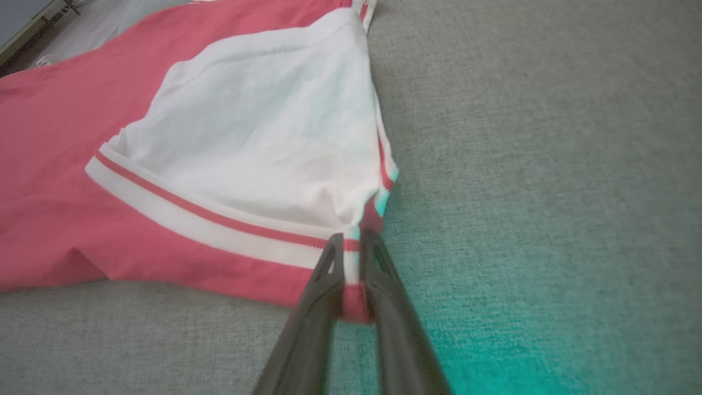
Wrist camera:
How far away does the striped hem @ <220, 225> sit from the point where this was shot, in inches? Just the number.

4.4

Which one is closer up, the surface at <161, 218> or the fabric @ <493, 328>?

fabric @ <493, 328>

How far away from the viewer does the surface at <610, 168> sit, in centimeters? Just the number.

9.7

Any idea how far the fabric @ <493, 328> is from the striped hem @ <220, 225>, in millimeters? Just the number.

108

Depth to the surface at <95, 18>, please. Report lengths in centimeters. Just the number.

186.1

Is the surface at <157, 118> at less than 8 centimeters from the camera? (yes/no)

No

